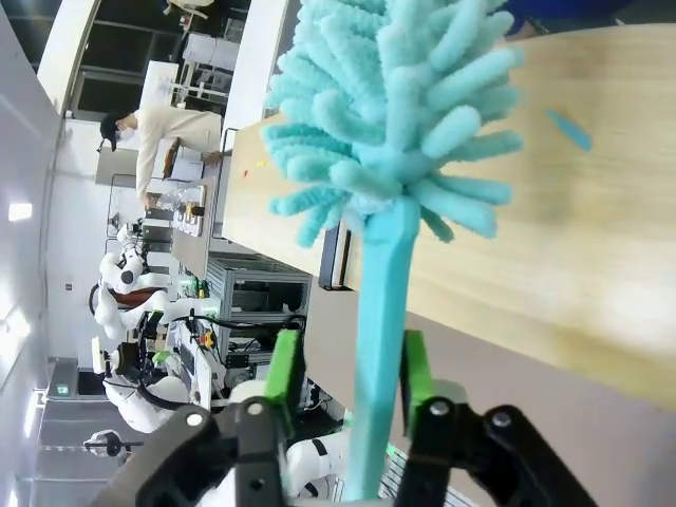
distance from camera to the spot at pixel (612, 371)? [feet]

0.5 feet

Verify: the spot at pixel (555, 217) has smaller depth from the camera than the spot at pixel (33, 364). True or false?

true

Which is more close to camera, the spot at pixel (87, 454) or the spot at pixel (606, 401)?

the spot at pixel (606, 401)

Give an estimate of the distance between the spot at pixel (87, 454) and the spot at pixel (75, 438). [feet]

1.3 feet

